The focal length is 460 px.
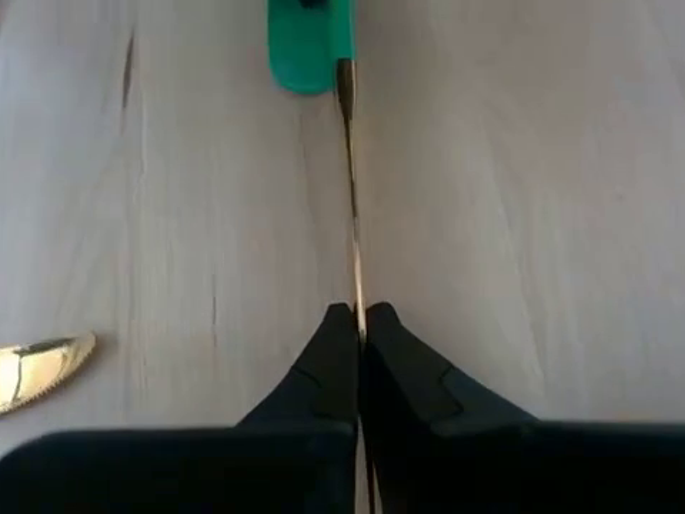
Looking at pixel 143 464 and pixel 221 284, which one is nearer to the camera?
pixel 143 464

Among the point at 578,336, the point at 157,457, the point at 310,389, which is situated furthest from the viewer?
the point at 578,336

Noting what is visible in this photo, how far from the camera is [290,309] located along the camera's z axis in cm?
9.2

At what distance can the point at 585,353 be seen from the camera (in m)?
0.088

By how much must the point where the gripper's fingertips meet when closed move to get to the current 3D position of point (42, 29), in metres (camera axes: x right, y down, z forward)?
(-0.079, -0.075, 0.001)

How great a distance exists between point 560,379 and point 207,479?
7.4cm

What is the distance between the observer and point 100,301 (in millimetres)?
98

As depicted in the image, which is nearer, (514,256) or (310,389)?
(310,389)

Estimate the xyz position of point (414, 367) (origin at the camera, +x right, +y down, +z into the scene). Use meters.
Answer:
(0.012, 0.018, 0.077)

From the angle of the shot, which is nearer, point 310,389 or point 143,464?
point 143,464

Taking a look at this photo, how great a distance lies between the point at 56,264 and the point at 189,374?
0.131 feet

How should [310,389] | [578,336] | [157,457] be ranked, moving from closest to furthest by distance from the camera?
[157,457]
[310,389]
[578,336]

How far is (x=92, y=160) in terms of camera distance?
102mm

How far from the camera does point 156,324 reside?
3.73 inches

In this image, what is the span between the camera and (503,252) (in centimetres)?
9.3

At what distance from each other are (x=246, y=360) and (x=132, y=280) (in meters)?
0.031

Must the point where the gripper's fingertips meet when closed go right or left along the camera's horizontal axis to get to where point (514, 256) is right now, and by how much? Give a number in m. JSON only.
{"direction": "right", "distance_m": 0.029}

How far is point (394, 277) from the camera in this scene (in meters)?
0.093

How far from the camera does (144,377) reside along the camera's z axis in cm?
9.2

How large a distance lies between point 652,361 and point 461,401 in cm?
4.6

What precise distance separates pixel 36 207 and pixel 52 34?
44mm

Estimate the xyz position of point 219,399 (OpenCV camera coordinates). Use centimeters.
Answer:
(-2.4, 2.8, 9.0)

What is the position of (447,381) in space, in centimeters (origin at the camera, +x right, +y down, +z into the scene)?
(1.6, 1.9, 7.2)

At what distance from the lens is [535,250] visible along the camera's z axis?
93mm

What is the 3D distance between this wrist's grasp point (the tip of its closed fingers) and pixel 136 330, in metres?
0.050

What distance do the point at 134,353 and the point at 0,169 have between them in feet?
0.185
